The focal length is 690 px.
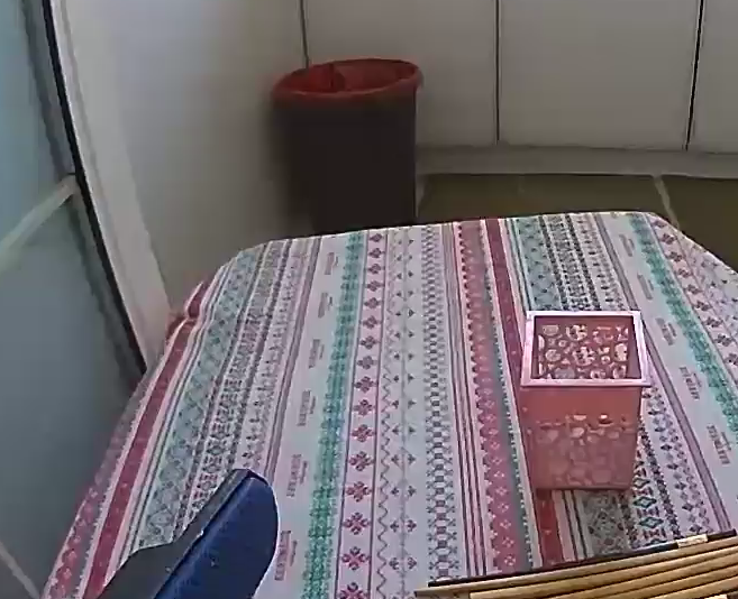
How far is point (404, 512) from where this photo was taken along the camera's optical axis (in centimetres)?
45.0

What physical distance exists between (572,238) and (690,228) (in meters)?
0.646

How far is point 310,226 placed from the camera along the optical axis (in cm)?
135.3

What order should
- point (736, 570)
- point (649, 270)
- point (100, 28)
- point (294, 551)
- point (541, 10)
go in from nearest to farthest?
point (736, 570), point (294, 551), point (100, 28), point (649, 270), point (541, 10)

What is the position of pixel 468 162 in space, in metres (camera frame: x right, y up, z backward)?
(0.207, 0.292, -1.444)

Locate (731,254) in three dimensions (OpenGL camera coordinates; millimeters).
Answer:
(642, 82, -1114)

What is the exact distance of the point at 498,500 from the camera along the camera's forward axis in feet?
1.467

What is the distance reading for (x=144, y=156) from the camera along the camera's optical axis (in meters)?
0.801

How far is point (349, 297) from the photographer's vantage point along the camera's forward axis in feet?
2.205

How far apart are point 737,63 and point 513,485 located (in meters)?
1.126

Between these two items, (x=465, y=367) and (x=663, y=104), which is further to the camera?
(x=663, y=104)

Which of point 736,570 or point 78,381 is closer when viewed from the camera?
point 736,570

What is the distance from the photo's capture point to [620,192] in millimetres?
1340

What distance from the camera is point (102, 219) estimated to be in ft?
1.869

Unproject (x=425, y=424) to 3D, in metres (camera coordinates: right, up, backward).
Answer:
(0.041, -0.094, -0.518)

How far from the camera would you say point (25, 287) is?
0.494 metres

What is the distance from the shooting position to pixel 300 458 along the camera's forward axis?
0.505 meters

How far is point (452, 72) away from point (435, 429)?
3.261ft

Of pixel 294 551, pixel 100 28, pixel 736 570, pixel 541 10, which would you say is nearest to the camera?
pixel 736 570

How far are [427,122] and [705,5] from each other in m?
0.616

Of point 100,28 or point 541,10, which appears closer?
point 100,28

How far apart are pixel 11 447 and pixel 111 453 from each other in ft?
0.289

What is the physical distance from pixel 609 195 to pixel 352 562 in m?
1.108
